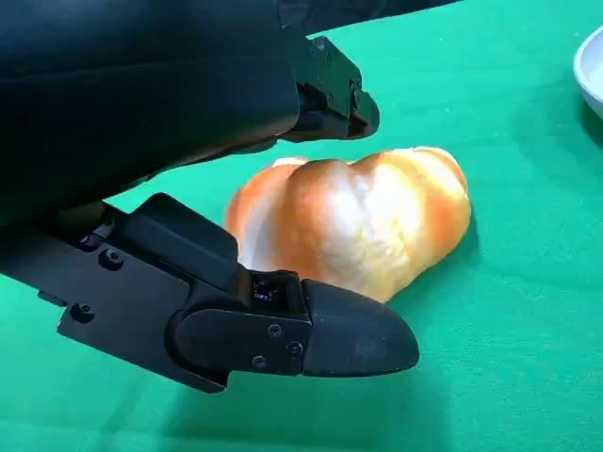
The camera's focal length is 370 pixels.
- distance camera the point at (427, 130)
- Approximately 9.9 in.
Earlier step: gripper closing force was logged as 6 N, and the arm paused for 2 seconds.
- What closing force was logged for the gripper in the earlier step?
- 6 N
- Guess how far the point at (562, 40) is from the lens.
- Approximately 11.2 in.
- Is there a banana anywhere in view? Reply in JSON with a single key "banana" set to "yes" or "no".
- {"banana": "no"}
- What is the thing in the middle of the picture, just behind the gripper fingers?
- A golden-brown bread roll
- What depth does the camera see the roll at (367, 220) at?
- Approximately 5.9 in.
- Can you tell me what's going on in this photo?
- A black robotic gripper is reaching over a golden-brown bread roll on a green surface, with the edge of a white dish at the right.
